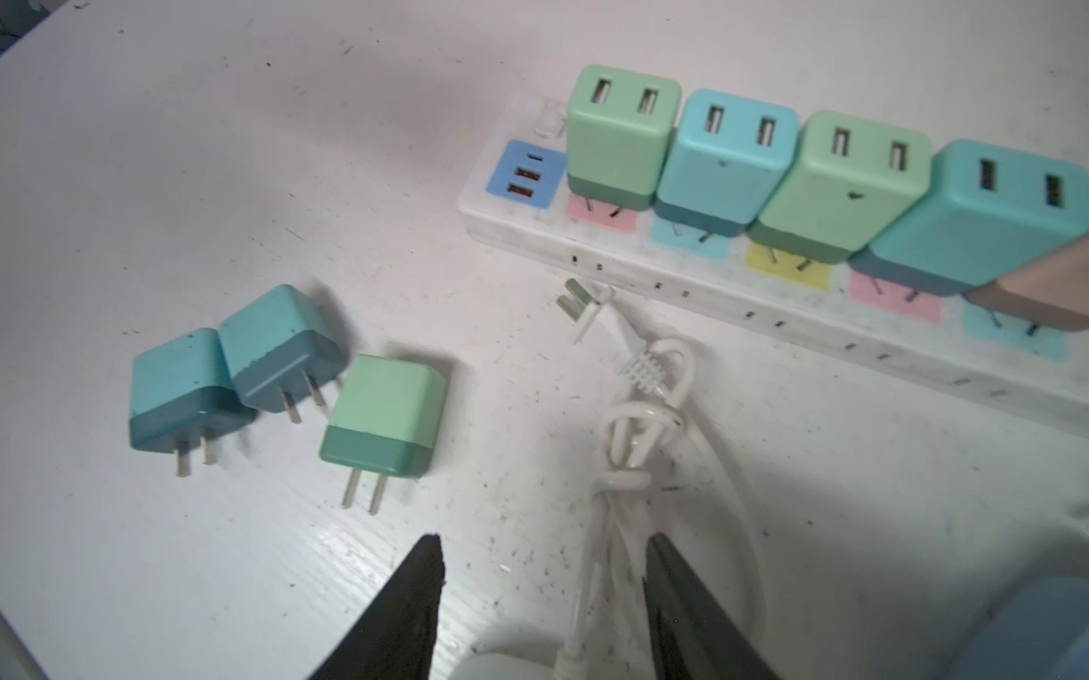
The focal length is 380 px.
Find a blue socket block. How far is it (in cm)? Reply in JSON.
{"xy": [731, 154], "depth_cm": 13.4}
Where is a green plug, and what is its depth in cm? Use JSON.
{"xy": [383, 423], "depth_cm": 16.2}
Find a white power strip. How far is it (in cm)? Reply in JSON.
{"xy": [973, 352], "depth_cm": 14.8}
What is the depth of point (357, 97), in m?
0.266
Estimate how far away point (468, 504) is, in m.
0.174
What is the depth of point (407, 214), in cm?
22.9
